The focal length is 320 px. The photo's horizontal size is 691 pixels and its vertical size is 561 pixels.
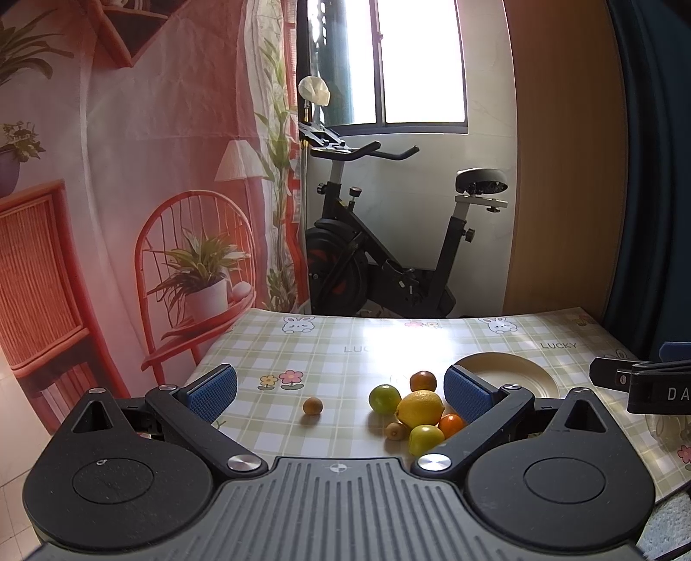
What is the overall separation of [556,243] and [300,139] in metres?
1.05

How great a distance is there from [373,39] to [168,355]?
5.760 feet

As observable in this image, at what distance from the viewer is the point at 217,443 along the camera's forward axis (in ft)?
0.22

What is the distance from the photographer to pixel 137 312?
1.999 ft

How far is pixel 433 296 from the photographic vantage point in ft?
4.24

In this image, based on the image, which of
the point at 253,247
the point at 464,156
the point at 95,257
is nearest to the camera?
the point at 95,257

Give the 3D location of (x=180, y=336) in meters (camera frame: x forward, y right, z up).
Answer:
(0.726, -0.389, -0.111)

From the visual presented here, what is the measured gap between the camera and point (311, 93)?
155.3 cm

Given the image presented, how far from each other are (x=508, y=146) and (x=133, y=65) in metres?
1.38

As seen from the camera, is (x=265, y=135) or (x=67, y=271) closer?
(x=67, y=271)

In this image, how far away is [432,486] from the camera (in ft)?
0.17

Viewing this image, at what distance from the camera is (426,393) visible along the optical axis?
0.40 metres

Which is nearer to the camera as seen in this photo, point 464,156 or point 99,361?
point 99,361

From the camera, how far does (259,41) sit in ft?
2.80

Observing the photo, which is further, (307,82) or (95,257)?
(307,82)

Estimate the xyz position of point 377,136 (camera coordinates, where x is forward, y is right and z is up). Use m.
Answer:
(1.456, 0.193, 0.762)

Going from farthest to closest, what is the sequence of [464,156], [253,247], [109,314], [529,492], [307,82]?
[307,82]
[464,156]
[253,247]
[109,314]
[529,492]

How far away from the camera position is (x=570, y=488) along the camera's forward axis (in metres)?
0.04

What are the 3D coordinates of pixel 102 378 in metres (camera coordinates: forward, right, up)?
(0.513, -0.481, -0.178)

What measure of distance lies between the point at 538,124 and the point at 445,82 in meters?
0.95

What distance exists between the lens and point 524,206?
0.71 m

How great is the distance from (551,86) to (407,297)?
990 millimetres

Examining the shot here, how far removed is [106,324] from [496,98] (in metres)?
1.58
